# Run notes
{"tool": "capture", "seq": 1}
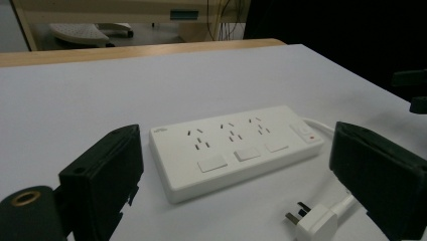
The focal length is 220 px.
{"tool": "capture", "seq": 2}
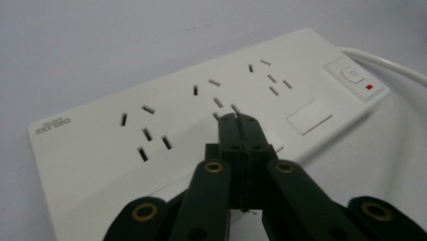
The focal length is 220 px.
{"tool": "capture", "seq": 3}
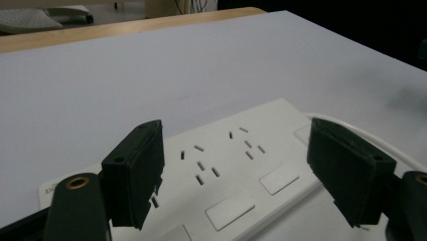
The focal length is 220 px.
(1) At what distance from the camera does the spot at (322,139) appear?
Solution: Approximately 9 cm
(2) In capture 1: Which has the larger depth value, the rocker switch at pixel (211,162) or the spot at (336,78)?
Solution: The spot at (336,78)
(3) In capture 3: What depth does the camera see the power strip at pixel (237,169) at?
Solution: Approximately 15 cm
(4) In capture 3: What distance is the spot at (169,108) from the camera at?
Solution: Approximately 23 cm
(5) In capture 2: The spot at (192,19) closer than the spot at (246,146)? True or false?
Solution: False
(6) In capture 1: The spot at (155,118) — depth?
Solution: Approximately 30 cm
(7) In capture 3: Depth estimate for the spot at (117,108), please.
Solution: Approximately 22 cm
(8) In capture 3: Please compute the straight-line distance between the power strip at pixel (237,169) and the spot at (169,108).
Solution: Approximately 11 cm
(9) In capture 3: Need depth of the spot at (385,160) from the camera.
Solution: Approximately 7 cm
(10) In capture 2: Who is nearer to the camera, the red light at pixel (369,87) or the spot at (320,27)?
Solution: The red light at pixel (369,87)
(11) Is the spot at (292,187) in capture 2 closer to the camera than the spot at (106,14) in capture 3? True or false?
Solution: True
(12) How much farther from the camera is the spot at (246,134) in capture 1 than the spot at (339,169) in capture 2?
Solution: 13 cm
